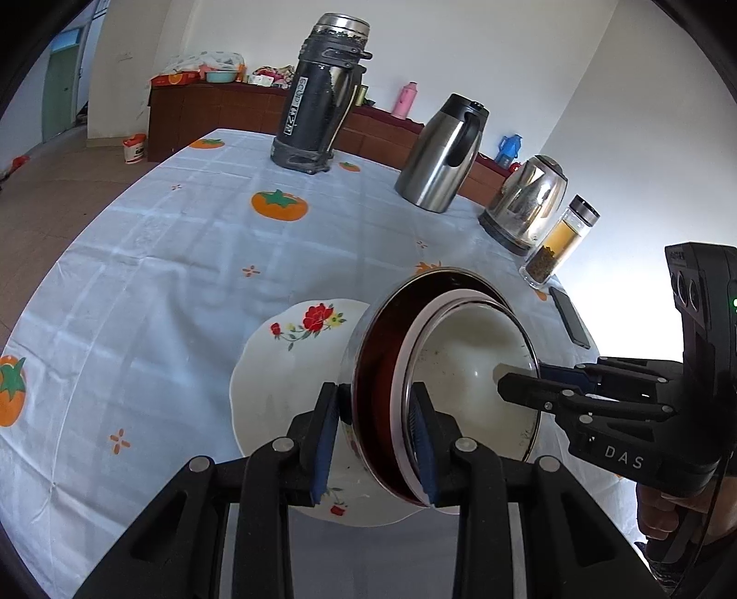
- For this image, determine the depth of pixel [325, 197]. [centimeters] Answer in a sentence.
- The camera sees pixel [325, 197] at a depth of 44.3 cm.
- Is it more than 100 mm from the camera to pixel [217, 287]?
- Yes.
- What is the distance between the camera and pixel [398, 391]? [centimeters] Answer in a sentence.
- The camera sees pixel [398, 391] at a depth of 10.4 cm.
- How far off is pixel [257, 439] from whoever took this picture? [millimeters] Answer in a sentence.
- Seen from the camera, pixel [257, 439] lies at a depth of 151 mm.
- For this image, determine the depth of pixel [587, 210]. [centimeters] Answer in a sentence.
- Pixel [587, 210] has a depth from the camera of 38.8 cm.
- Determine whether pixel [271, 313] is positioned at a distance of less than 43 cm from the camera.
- Yes.
